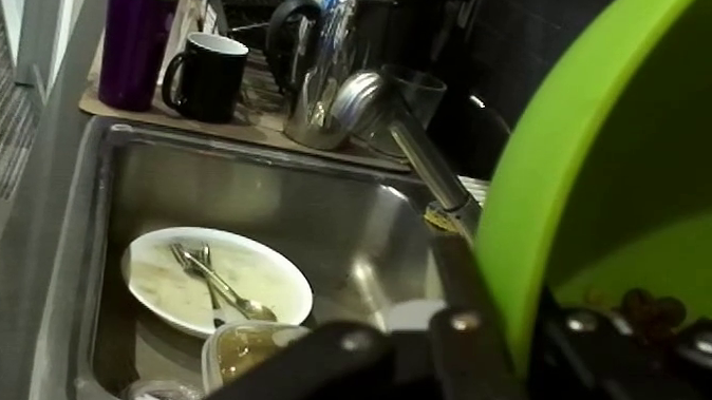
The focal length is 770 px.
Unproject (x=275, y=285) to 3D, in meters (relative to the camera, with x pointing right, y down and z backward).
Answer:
(-0.095, 0.100, -0.904)

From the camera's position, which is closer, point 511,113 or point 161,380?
point 161,380

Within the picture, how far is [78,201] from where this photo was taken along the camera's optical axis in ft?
2.370

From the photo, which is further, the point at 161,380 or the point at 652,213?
the point at 161,380

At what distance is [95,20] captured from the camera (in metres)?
1.341

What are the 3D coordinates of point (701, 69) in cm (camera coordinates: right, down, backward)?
(8.6, -3.3, -19.6)

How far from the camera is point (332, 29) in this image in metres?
0.998

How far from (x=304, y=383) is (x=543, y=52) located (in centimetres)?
105.8

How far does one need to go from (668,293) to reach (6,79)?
370.2cm

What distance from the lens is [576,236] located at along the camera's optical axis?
0.203 meters

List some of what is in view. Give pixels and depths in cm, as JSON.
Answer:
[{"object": "white plate", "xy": [283, 279], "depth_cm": 91.3}]

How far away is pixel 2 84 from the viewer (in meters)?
3.384

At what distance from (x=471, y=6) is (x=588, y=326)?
48.17 inches

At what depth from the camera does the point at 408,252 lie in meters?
0.966

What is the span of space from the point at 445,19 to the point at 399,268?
50.8cm

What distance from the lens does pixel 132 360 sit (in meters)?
0.734

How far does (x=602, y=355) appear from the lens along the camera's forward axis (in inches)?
4.62

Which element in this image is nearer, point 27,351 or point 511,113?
point 27,351
